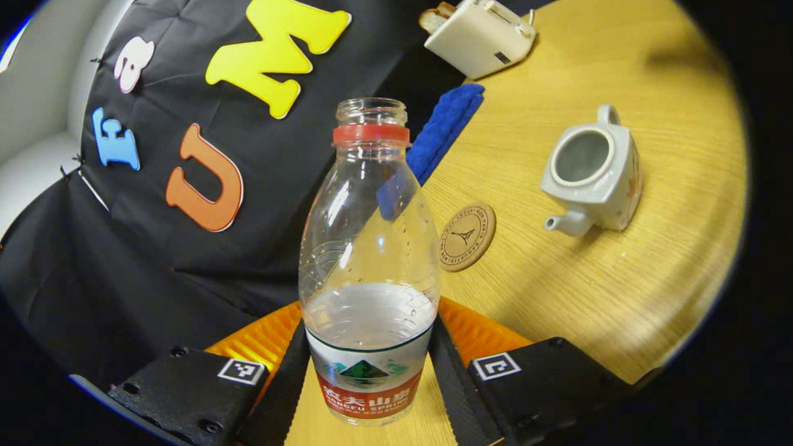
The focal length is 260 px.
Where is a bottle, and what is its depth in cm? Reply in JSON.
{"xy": [370, 272], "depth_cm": 8.4}
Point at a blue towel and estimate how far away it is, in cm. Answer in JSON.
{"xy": [389, 196], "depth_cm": 8.7}
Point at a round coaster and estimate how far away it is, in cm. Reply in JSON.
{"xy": [460, 252], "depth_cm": 28.8}
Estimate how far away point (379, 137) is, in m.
0.088
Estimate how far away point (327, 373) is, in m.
0.086
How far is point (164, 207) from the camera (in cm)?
62.2
